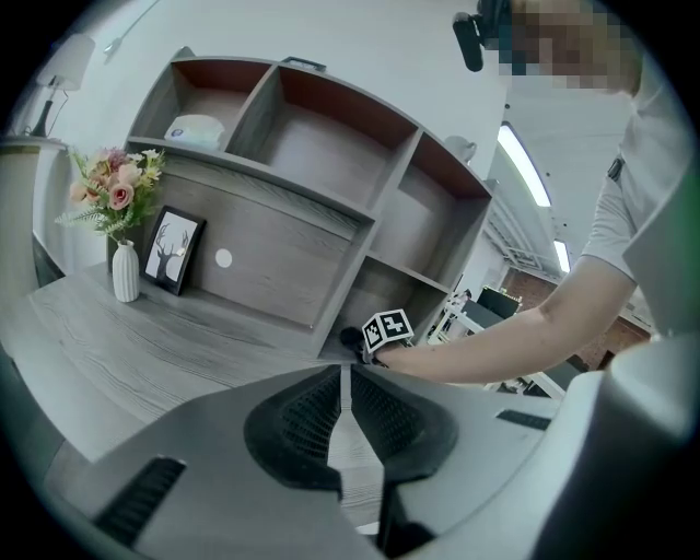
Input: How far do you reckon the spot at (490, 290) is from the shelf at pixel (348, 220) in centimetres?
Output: 255.0
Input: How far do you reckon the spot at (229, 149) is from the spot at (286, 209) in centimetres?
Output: 18.0
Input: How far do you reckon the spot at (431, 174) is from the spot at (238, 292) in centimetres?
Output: 63.3
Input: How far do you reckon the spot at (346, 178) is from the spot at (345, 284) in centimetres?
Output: 26.7
